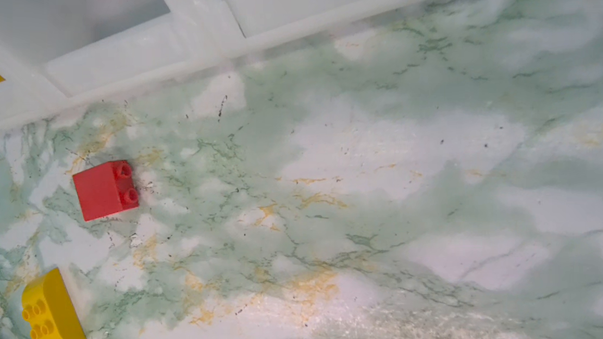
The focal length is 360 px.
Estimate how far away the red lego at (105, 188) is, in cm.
23.0
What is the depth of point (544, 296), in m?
0.163
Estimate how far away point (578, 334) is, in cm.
16.0
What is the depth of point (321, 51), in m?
0.186
